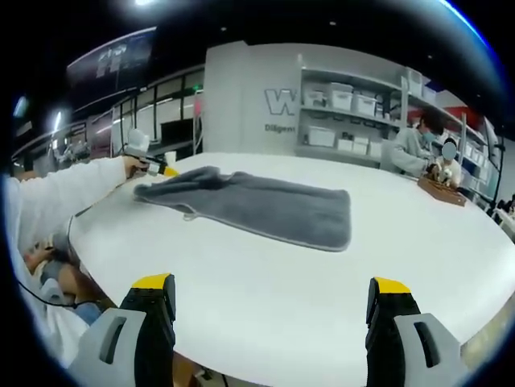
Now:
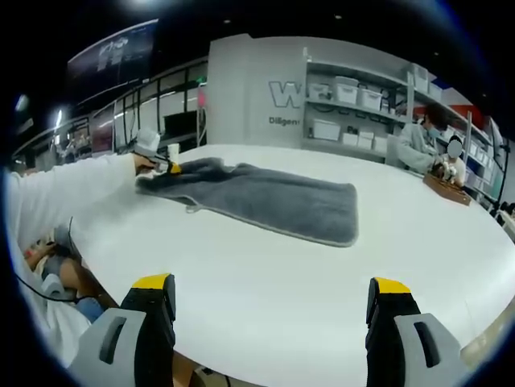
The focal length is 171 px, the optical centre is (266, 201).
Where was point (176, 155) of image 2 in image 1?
[173, 163]
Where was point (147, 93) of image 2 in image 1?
[144, 99]
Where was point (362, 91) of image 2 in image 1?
[357, 97]
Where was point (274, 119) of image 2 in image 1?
[270, 126]
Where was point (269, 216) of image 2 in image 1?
[264, 223]
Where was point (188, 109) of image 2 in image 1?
[185, 116]
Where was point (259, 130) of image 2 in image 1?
[255, 137]
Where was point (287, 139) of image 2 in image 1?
[283, 147]
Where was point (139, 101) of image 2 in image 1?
[136, 107]
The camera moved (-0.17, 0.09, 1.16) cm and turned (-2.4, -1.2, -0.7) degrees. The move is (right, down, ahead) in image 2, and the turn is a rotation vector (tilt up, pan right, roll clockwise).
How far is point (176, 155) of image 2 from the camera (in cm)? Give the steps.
Match in image 1: (173, 163)
Lens distortion: too large to triangulate
Depth by eye ≈ 86.6 cm
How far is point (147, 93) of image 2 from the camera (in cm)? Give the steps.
Match in image 1: (144, 99)
Lens distortion: too large to triangulate
Depth by eye ≈ 309.3 cm
